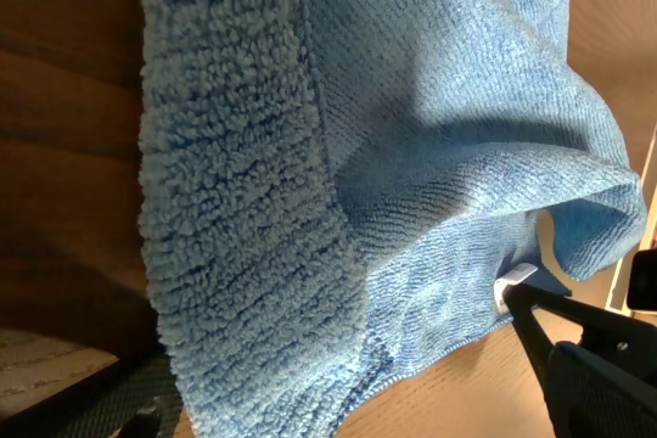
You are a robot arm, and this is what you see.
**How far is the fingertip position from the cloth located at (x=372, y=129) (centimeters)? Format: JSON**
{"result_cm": 7}

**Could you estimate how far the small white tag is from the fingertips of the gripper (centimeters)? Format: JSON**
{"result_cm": 18}

